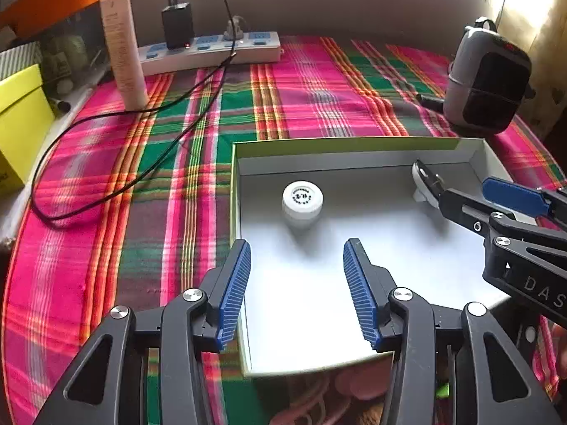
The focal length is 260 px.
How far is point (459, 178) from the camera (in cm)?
21.4
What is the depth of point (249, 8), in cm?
42.5
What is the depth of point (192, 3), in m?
0.393
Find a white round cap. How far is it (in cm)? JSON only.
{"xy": [302, 196], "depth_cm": 16.8}
